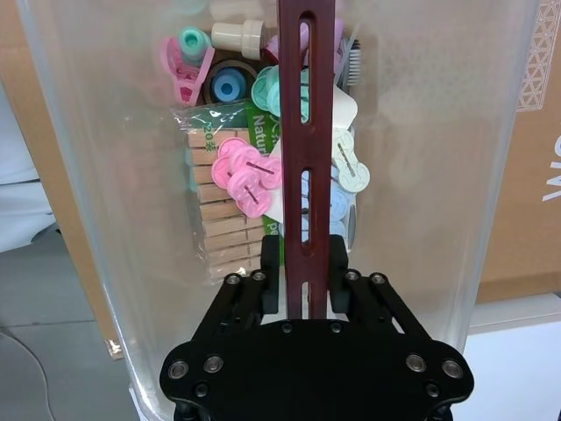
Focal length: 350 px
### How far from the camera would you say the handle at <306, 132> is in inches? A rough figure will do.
6 inches

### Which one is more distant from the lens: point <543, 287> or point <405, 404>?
point <543, 287>

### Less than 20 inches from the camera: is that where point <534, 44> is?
yep

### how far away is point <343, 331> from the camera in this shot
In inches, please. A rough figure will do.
5 inches

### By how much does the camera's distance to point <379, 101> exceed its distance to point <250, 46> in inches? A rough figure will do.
2 inches

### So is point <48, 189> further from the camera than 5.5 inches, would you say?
yep

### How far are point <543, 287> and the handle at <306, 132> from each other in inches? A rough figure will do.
16 inches

